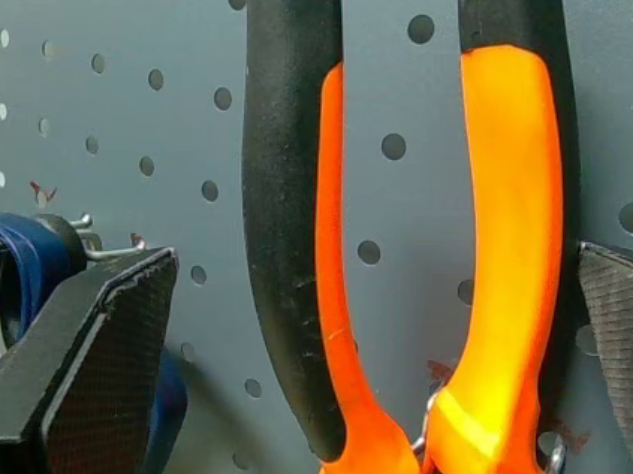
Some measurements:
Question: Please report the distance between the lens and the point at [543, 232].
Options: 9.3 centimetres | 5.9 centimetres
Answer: 9.3 centimetres

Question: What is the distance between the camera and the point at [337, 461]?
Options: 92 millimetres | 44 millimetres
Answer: 92 millimetres

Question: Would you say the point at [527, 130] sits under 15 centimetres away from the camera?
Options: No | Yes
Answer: Yes

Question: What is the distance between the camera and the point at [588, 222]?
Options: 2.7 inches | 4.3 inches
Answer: 4.3 inches

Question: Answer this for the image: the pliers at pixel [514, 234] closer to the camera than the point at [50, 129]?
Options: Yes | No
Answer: Yes

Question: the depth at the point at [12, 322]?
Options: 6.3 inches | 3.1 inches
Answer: 6.3 inches

